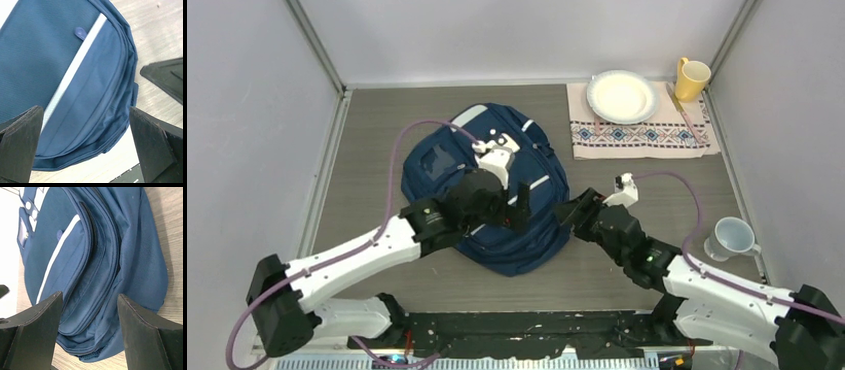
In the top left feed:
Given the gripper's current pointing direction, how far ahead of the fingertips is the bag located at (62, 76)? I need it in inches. Approximately 3.1 in.
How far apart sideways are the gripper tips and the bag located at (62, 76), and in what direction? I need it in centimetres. 3.6 cm to the left.
